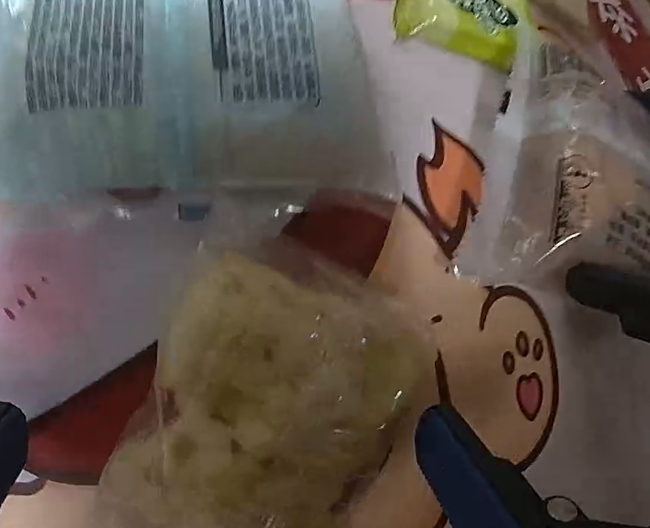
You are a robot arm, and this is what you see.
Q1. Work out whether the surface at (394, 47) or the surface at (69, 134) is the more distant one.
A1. The surface at (394, 47), I'd say.

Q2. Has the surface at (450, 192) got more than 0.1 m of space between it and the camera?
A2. Yes

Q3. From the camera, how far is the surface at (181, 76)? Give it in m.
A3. Close to 0.101 m.

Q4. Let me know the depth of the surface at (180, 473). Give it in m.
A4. Around 0.091 m.

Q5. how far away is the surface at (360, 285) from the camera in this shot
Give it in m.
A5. Around 0.137 m.

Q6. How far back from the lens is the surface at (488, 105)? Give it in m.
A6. I'd say 0.169 m.

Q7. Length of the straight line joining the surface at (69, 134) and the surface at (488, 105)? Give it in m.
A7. Estimated: 0.149 m.

